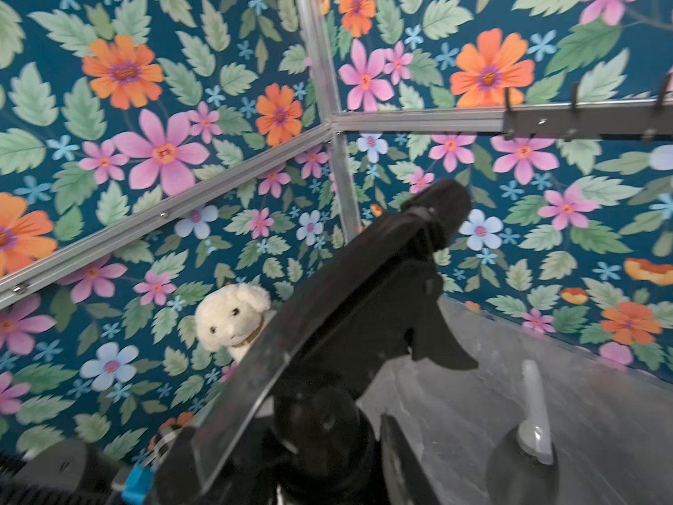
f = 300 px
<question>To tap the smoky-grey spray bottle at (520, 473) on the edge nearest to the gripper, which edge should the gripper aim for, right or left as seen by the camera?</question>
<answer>Left</answer>
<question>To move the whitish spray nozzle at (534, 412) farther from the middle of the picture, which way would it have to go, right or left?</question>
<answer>Right</answer>
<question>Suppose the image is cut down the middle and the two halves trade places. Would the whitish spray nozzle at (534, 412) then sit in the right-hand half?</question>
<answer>No</answer>
